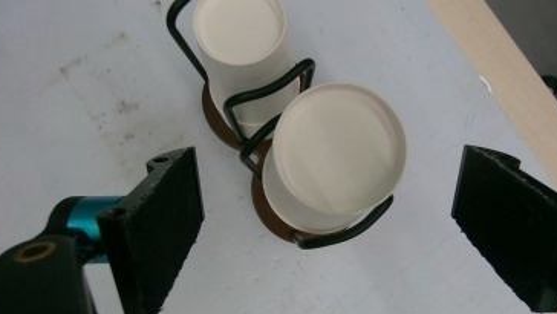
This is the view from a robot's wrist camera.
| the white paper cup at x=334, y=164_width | 2.5 inches. |
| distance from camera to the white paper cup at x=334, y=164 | 6.2 inches. |
